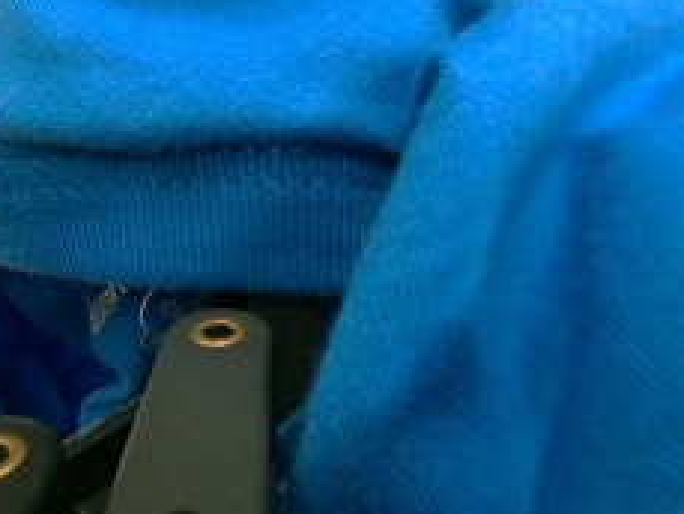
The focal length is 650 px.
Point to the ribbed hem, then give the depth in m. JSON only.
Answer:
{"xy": [168, 216], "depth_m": 0.088}

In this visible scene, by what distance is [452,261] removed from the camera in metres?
0.07

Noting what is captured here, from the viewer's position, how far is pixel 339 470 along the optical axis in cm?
6.7

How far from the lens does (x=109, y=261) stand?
0.09m

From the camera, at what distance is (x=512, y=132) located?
0.230 feet

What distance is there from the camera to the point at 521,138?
70mm

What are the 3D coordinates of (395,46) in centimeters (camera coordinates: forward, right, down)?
(8.6, 0.7, -2.8)

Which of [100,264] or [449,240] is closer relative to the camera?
[449,240]

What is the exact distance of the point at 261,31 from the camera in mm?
86

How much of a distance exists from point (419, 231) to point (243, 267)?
3.2 centimetres

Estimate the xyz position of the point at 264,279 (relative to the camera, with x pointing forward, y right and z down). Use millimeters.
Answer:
(92, -11, 3)

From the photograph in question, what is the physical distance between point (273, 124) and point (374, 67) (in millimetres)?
16

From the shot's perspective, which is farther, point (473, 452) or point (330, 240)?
point (330, 240)

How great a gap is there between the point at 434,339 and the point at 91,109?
53mm

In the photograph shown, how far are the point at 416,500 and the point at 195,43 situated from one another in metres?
0.06

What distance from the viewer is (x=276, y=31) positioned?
0.282 ft

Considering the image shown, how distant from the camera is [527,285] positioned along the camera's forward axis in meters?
0.07
